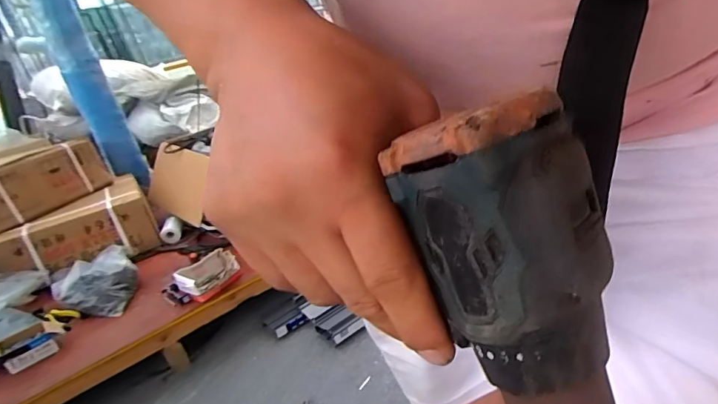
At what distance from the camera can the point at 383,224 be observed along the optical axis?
0.162m

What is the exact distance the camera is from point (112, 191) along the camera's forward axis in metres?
1.857

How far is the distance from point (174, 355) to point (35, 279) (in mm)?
538

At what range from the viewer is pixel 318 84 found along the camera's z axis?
0.174 m

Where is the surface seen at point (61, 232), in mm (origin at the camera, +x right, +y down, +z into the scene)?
(-930, 102, 1636)

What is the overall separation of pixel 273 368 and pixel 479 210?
1.306 m

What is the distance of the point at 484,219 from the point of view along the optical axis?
0.136m

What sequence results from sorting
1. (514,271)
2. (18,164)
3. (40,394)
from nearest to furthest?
(514,271) < (40,394) < (18,164)

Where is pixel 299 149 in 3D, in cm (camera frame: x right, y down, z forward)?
(-1.9, -1.7, 16.6)

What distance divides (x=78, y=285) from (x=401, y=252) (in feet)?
4.985

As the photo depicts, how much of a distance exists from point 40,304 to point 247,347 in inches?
24.51

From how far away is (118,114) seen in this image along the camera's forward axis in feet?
7.436

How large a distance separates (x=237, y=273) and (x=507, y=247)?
4.650 ft

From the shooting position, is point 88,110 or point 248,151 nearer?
point 248,151

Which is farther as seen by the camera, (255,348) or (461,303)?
(255,348)

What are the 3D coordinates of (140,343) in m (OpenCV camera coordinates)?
(-0.564, 0.373, 1.310)

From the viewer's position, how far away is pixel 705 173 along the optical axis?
0.832ft

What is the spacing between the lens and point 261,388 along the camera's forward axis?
1257 millimetres

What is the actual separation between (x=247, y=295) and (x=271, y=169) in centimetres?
138.0

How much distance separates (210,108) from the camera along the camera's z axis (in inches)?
102.97

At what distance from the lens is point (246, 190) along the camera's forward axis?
0.587ft

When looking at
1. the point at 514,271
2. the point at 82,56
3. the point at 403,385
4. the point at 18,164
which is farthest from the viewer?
the point at 82,56

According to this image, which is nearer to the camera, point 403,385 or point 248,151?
point 248,151
